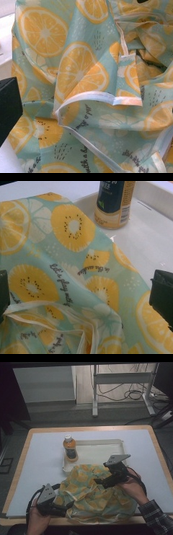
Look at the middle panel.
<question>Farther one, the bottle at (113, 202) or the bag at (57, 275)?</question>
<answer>bottle</answer>
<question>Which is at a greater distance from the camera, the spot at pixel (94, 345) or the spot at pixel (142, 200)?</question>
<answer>spot at pixel (142, 200)</answer>
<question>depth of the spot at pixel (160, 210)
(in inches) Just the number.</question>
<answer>12.3</answer>
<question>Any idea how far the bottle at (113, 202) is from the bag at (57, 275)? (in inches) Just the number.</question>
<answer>6.9</answer>
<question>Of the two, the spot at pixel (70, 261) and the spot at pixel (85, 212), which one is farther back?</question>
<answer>spot at pixel (85, 212)</answer>
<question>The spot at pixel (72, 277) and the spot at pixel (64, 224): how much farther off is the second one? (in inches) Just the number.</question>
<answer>0.8</answer>
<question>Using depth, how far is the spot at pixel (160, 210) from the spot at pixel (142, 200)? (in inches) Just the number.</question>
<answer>1.7</answer>
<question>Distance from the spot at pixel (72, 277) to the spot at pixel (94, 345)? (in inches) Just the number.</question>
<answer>2.1</answer>
